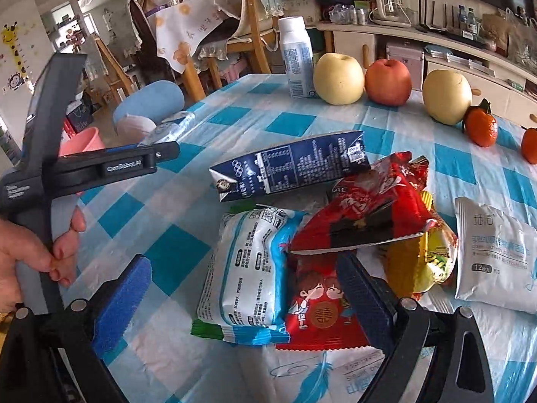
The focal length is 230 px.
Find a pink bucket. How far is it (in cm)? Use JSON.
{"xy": [80, 144], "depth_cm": 42.4}
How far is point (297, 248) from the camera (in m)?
0.135
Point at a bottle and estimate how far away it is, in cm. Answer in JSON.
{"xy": [296, 46], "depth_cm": 29.3}
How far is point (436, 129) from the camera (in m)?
0.224
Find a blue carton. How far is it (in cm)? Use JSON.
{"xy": [330, 156], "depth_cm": 17.9}
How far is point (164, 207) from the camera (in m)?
0.245
